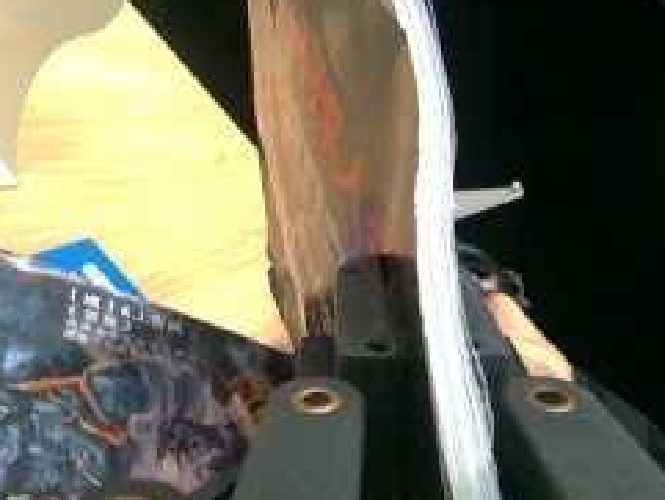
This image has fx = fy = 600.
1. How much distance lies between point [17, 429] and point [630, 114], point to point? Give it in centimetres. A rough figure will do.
about 112 centimetres
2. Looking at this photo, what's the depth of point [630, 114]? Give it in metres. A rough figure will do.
about 1.08 metres
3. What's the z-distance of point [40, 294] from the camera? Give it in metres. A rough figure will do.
about 0.26 metres
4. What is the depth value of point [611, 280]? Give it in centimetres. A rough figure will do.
about 115 centimetres
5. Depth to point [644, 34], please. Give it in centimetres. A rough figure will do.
about 104 centimetres
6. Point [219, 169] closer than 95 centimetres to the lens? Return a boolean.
true
